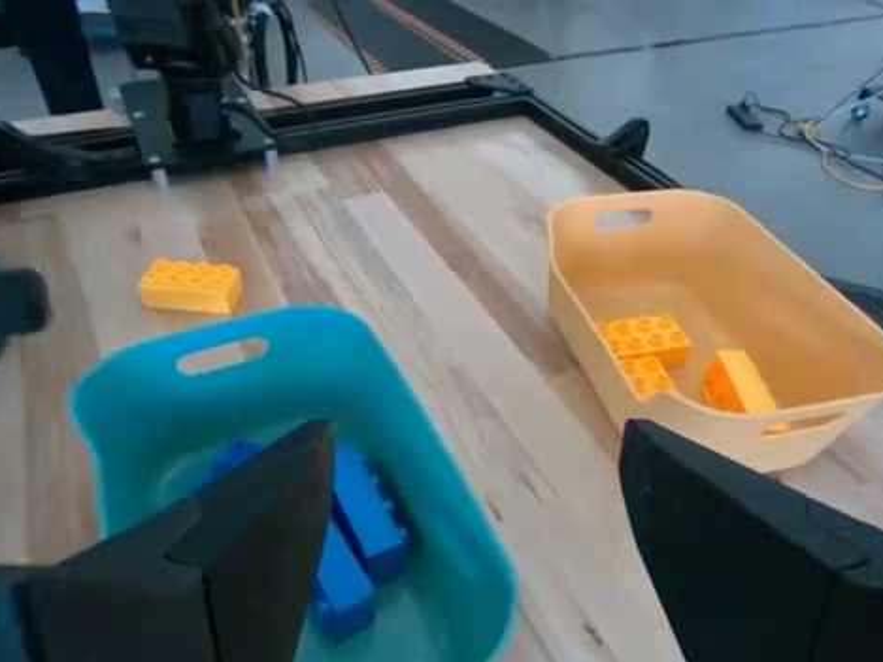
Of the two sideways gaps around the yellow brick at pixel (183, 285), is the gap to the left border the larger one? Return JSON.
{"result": "no"}
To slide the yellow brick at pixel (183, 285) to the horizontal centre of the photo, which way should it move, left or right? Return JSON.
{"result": "right"}
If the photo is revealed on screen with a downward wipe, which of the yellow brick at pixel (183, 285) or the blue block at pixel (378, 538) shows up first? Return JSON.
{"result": "the yellow brick"}
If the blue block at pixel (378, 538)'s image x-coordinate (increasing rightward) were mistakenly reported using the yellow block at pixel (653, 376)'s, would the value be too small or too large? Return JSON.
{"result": "too large"}
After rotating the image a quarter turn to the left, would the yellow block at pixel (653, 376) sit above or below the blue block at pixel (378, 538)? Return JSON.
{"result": "above"}
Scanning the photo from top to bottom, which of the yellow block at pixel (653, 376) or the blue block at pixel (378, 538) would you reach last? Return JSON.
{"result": "the blue block"}
